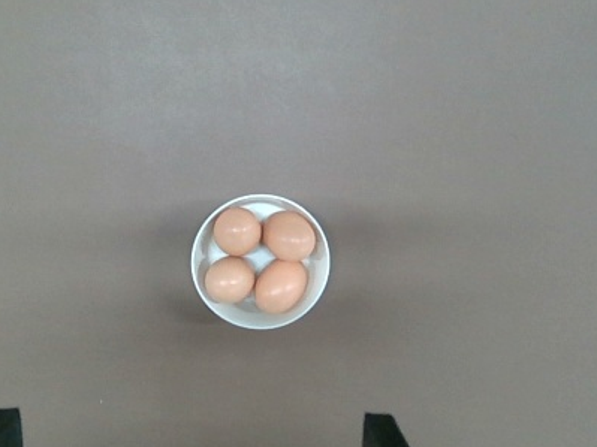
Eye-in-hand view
Q1. can u tell if the topmost egg at <237, 230> is left or right of gripper
[A] right
[B] left
A1. [A] right

Q2. How far must I translate sideways so my jaws align with the white bowl at <247, 316>?
[A] left by 2.5 cm
[B] right by 2.5 cm
A2. [B] right by 2.5 cm

Q3. How far is the topmost egg at <237, 230> beyond where the jaws currently end, along the gripper axis?
[A] 46.7 cm
[B] 33.1 cm
[C] 16.6 cm
[D] 23.4 cm
A3. [B] 33.1 cm

Q4. Using the camera on my hand, how far up or down is the topmost egg at <237, 230> from where I point?
A4. Up by 0.8 cm

Q5. Along the gripper's pointing direction, how far is the fingertip plane from the white bowl at <247, 316>?
[A] 35.0 cm
[B] 19.1 cm
A5. [A] 35.0 cm

